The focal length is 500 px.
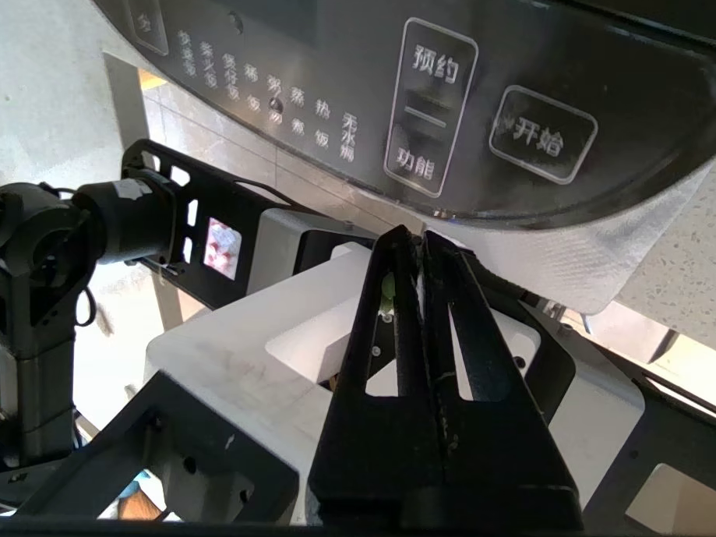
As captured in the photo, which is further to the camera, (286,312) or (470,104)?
(286,312)

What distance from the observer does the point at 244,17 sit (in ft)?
0.470

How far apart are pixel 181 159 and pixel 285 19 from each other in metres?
0.443

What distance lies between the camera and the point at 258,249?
1.667 ft

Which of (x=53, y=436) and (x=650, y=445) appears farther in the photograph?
(x=53, y=436)

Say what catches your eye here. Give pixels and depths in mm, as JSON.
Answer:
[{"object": "button panel", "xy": [429, 102], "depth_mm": 123}]

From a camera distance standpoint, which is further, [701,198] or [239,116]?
[701,198]

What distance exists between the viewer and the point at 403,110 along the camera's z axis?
0.129 meters

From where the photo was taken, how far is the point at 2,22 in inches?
24.93

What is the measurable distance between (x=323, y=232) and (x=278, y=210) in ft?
0.186

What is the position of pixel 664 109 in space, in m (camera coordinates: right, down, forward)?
(0.059, -0.031, 0.094)

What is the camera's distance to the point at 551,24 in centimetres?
9.7

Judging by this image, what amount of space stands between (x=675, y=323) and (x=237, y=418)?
0.932ft

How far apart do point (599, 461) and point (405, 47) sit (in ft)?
1.180

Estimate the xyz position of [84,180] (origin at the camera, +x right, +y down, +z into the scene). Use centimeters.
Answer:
(-37.5, -12.1, 69.1)

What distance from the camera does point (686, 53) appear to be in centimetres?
8.7

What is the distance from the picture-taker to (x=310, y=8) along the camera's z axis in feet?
0.418

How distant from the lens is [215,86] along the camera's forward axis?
170mm
